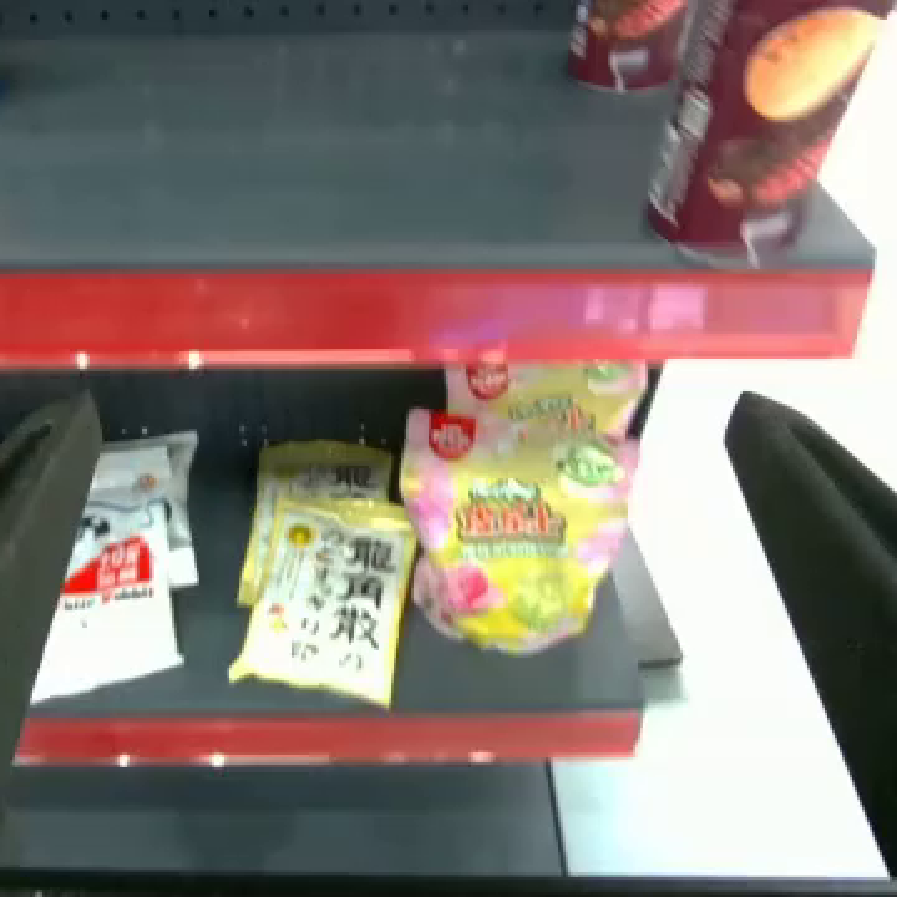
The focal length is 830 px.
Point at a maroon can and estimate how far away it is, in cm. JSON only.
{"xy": [778, 53], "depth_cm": 28.7}
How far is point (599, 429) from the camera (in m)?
0.597
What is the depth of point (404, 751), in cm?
67.9
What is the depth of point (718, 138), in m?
0.314
